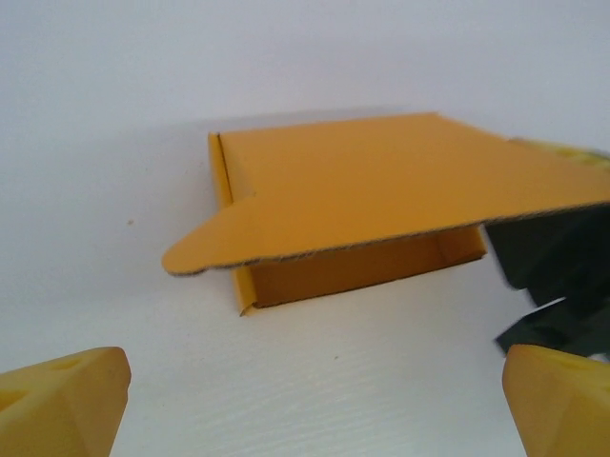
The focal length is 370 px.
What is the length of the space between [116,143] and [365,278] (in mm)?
185

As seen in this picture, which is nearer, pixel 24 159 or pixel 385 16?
pixel 24 159

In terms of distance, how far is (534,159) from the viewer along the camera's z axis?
0.503ft

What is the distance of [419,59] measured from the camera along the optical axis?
0.32 m

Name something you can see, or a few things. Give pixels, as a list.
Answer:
- paper box (381, 182)

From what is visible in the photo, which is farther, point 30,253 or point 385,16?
point 385,16

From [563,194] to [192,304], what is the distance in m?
0.19

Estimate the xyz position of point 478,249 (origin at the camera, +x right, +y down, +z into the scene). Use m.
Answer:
(0.118, 0.014, 0.249)

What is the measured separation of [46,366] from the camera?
0.264 ft

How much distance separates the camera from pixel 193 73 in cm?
27.1

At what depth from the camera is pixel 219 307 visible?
0.734ft

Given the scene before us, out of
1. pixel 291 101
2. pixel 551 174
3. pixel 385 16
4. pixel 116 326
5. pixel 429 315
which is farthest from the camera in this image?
pixel 385 16

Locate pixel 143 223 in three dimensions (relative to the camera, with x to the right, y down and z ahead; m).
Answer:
(-0.098, -0.003, 0.230)

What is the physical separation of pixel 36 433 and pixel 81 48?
275 millimetres

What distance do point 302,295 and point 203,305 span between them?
6.0cm

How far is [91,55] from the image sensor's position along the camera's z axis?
25.8 centimetres

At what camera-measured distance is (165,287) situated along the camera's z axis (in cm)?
22.1

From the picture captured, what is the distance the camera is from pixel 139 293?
0.22 meters
